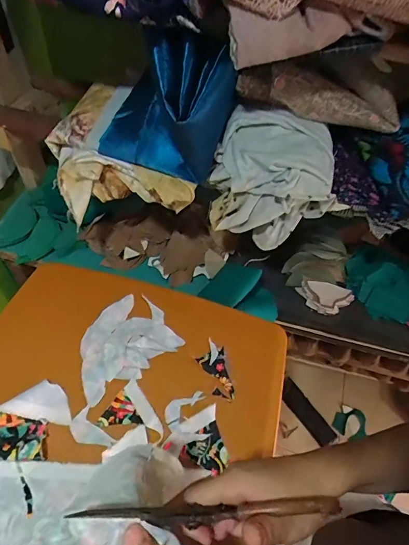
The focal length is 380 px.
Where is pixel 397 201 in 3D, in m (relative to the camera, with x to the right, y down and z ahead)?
(0.279, -0.102, 0.548)

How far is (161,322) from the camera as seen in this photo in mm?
640

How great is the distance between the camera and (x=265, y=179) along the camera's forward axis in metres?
0.565

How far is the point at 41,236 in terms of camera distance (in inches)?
33.26

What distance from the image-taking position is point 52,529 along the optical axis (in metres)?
0.235

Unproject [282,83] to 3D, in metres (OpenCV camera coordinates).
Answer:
(0.112, -0.272, 0.544)

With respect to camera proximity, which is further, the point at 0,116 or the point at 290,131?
the point at 0,116

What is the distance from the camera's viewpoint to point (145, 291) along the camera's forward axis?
67.4 centimetres

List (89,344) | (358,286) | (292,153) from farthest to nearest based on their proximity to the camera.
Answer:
(358,286), (89,344), (292,153)

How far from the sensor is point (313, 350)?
3.165ft

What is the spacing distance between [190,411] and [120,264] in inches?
14.98

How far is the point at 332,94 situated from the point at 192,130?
22.1 cm

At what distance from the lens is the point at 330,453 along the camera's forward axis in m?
0.318

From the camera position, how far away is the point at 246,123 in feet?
1.894

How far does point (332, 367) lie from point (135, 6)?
1033 mm

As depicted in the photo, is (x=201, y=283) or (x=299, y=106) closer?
(x=299, y=106)

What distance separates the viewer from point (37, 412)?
1.748ft

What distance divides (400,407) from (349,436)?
18.9cm

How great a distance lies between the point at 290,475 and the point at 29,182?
881 millimetres

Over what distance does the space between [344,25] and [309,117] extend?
0.485ft

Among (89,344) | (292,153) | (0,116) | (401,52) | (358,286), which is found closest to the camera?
(401,52)

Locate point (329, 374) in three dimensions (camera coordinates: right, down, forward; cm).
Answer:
(40.2, 32.8, 122.1)

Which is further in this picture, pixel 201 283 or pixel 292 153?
pixel 201 283
